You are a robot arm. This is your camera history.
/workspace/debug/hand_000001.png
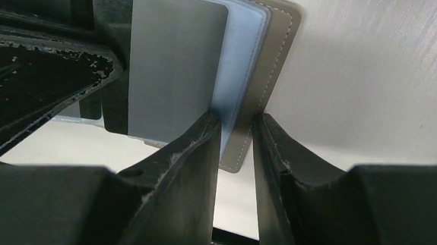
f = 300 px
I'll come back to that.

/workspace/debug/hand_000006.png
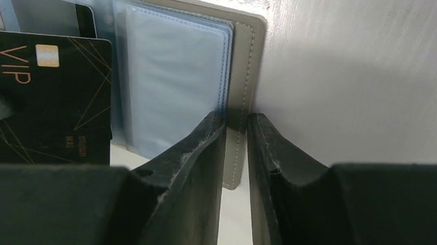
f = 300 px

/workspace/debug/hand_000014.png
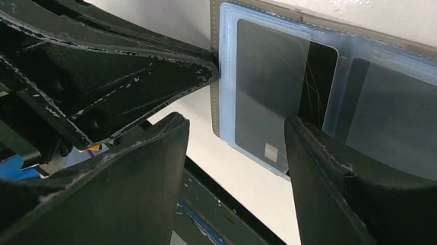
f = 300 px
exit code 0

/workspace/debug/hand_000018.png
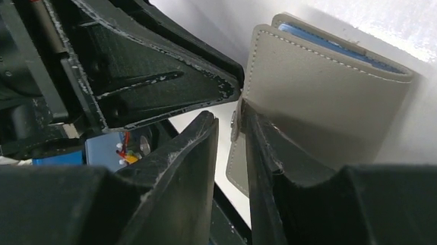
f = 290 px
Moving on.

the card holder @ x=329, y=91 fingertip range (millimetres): 50
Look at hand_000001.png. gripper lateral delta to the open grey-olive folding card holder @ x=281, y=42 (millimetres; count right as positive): 19
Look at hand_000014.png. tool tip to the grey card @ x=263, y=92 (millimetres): 21
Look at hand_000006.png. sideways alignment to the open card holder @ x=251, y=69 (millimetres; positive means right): 7
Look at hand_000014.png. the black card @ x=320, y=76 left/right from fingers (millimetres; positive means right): 38
